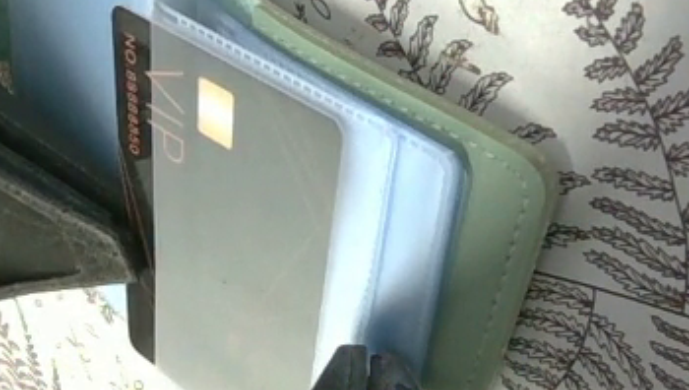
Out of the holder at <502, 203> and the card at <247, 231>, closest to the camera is the holder.
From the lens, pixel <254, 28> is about 5.7 in away.
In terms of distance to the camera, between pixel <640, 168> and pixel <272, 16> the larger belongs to pixel <272, 16>.
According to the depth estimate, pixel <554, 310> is 4.8 in from the camera.
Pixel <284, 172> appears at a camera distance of 5.7 in.
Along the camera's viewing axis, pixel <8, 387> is 13.6 in out.
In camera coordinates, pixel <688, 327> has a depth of 4.2 in.
